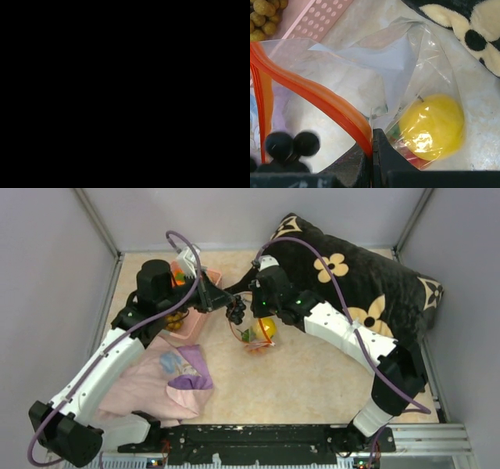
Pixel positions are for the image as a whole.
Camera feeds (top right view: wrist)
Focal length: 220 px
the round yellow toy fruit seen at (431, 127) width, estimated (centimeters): 8
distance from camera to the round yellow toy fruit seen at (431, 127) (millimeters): 256
